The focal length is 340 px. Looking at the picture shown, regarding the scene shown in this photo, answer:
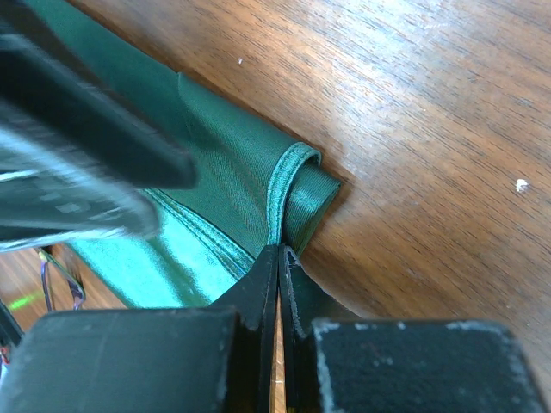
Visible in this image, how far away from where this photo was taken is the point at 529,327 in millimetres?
110

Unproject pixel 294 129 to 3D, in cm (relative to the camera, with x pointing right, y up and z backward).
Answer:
(0.5, 3.3, -13.5)

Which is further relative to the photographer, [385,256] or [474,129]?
[385,256]

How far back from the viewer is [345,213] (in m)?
0.134

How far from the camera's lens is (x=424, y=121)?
109mm

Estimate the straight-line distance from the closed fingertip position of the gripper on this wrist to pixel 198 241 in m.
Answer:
0.052

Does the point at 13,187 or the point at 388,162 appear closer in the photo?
the point at 13,187

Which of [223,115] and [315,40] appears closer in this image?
[315,40]

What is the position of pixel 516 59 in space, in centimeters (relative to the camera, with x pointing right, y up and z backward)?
(6.4, 4.2, -9.2)

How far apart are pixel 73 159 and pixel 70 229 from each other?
23 millimetres

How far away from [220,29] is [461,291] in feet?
0.454

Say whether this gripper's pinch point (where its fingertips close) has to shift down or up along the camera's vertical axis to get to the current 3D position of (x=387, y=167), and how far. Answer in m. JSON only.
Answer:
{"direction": "up", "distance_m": 0.034}

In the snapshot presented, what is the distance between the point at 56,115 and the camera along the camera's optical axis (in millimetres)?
112

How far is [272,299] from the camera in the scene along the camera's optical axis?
9.0cm

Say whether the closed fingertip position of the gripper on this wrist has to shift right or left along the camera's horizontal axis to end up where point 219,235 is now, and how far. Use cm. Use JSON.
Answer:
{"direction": "left", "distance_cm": 3.0}

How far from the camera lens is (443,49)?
100 millimetres

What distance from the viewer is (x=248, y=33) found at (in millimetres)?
134

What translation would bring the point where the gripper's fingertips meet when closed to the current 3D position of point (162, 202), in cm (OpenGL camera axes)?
(-6.4, 2.3, -3.5)

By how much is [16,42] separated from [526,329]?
183mm

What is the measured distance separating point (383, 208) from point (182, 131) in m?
0.096

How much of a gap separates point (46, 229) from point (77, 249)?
0.544ft

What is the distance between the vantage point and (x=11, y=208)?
99 millimetres

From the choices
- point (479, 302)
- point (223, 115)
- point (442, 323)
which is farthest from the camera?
point (223, 115)

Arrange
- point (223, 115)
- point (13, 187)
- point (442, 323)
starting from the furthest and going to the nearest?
1. point (223, 115)
2. point (13, 187)
3. point (442, 323)

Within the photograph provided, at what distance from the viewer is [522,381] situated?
1.18 inches

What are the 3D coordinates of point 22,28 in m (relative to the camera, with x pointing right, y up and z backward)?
(-0.080, 0.056, -0.103)

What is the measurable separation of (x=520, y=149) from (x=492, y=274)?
4.1 cm
